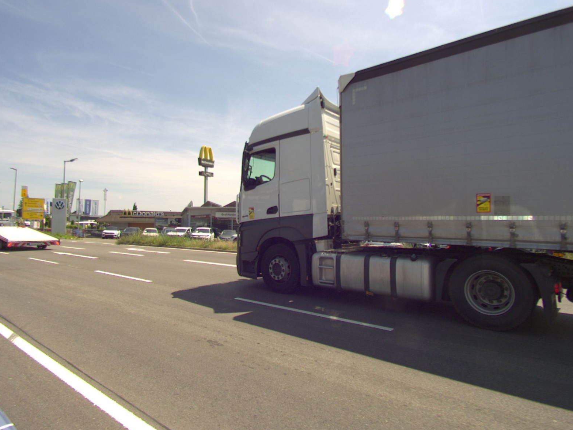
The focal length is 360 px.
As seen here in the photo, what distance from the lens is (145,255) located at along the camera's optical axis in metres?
15.3

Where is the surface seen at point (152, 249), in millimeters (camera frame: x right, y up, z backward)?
(-7270, -1819, -19499)

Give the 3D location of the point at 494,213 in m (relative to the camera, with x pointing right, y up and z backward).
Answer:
(2.75, 0.02, -4.99)

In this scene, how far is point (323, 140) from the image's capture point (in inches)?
264

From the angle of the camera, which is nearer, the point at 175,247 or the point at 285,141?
the point at 285,141

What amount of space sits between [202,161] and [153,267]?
45.2 m

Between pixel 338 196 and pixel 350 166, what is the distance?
1.76 ft

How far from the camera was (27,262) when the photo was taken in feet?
40.1

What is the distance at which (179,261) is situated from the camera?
13.4 m

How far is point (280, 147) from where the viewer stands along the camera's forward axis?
7.47 m

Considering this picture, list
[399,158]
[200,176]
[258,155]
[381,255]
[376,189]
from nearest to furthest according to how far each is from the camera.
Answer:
[381,255] < [376,189] < [258,155] < [399,158] < [200,176]

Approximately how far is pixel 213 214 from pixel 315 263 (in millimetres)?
32929

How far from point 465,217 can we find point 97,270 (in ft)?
31.6

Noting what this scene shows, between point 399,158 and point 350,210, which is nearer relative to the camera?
point 350,210

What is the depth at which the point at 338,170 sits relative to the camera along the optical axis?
6.48 m

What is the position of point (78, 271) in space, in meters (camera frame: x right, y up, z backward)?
(-6.00, -1.59, -10.22)

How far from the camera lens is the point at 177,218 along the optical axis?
51187 millimetres

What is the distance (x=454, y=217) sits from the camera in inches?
209

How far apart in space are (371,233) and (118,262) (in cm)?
1001

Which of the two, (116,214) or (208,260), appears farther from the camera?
(116,214)

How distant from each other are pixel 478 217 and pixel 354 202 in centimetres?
187

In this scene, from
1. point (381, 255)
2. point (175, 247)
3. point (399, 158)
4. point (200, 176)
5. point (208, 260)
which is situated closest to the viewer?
point (381, 255)

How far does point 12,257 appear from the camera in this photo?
14249mm
